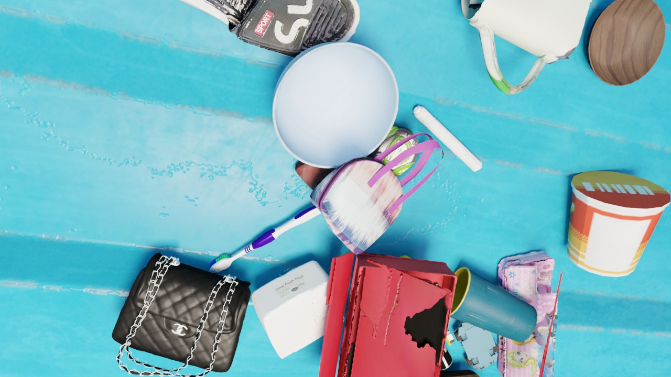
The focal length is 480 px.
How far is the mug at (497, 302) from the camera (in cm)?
71.6
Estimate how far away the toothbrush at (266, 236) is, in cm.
64.6
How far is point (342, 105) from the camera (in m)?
0.541
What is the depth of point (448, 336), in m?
0.722
